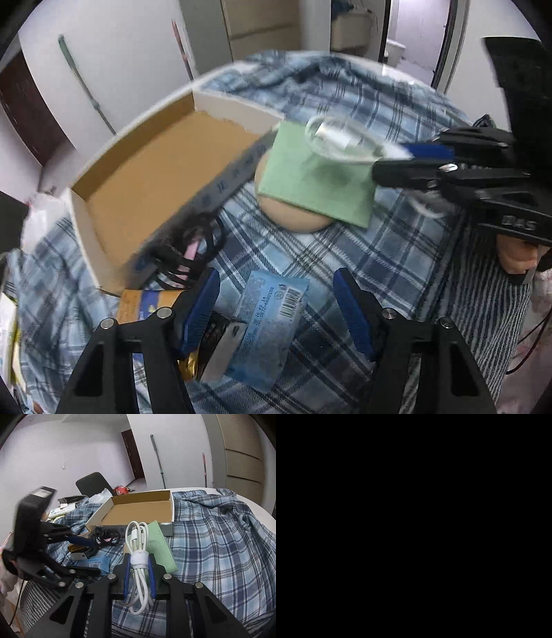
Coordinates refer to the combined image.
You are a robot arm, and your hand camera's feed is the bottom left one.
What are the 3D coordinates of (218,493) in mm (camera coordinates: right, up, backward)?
(348, 152, -339)

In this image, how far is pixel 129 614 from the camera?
0.393 feet

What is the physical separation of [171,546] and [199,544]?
0.060 metres

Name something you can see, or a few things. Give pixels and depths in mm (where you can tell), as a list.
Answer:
- cardboard box (143, 510): 340 mm
- green cloth (159, 544): 158 mm
- coiled white cable (139, 551)
- plaid cloth (215, 543): 164 mm

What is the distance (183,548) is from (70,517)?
0.400 m

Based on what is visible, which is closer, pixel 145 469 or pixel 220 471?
pixel 220 471

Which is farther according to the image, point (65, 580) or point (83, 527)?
point (83, 527)

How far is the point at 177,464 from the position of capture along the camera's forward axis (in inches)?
42.10

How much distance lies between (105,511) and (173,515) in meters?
0.249

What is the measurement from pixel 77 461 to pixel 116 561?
222.8 centimetres

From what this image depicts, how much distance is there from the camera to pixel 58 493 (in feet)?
4.212

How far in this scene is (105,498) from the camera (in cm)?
47.5

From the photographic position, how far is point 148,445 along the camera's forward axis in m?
1.012

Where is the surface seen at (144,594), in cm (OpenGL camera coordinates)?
(0.6, -5.9, -8.3)

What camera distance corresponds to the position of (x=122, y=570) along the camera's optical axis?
86 millimetres

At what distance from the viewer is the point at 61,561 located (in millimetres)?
240

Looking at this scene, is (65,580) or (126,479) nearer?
(65,580)

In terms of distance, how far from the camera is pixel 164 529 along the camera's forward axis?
0.716 ft
